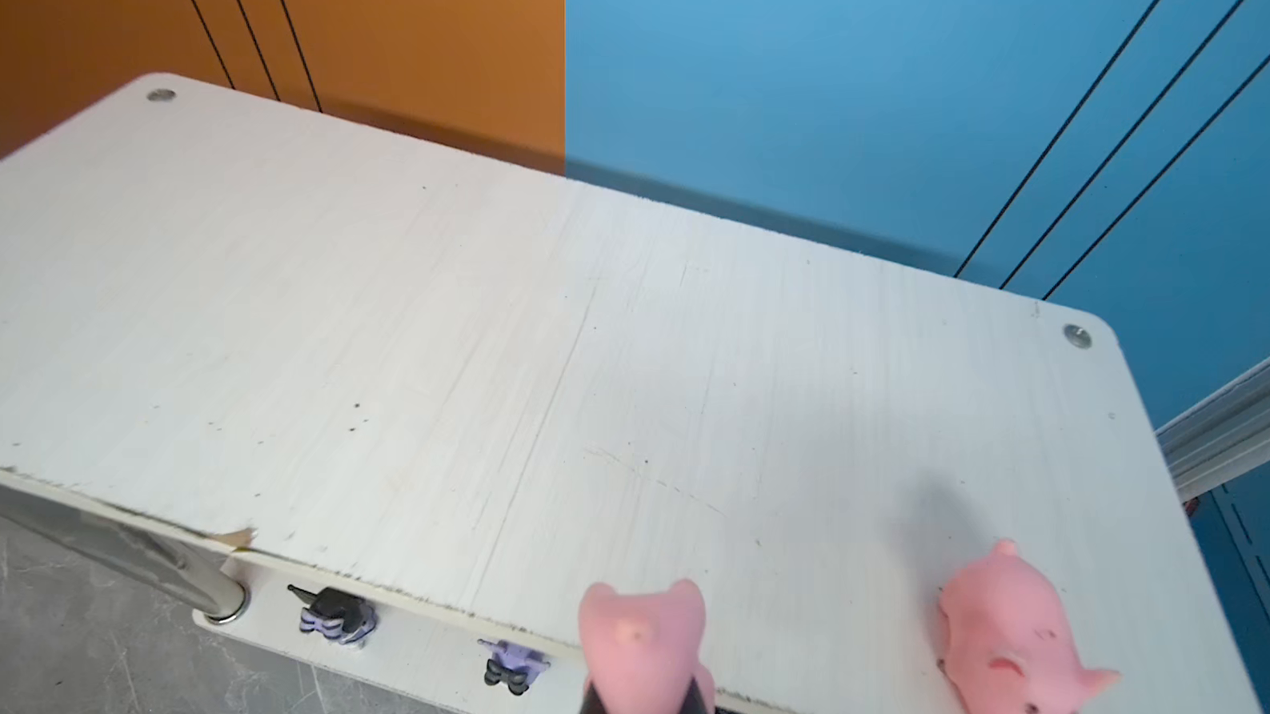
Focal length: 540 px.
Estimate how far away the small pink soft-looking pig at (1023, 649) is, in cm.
14.2
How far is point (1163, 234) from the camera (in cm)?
37.2
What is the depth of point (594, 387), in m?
0.20
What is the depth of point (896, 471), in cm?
19.6
